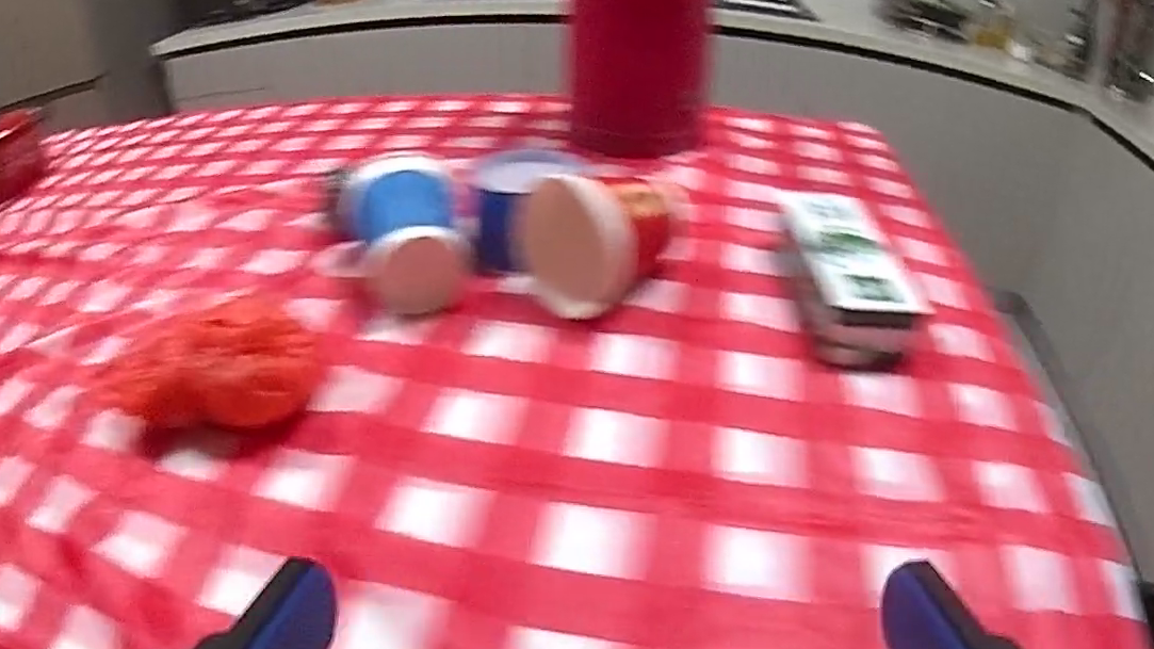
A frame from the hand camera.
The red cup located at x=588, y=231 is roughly 3.3 inches across.
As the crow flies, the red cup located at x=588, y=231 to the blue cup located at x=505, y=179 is 3.3 inches.
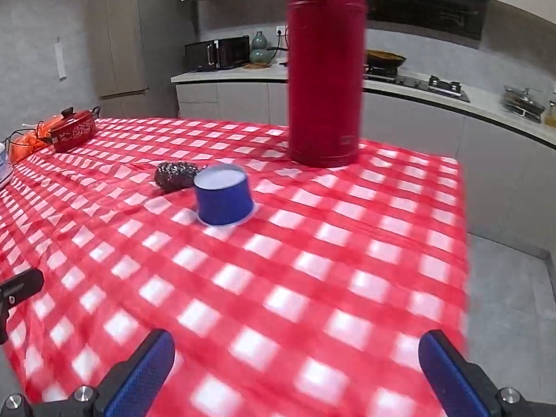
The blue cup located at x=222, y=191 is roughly 2.7 inches across.
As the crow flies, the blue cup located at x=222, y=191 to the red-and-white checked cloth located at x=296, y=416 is 10.1 inches.
